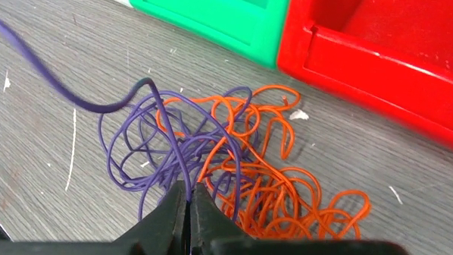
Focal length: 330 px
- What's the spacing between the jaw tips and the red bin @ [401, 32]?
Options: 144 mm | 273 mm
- 144 mm
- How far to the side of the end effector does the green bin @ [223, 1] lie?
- 19 mm right.
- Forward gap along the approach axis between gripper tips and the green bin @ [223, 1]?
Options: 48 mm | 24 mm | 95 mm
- 95 mm
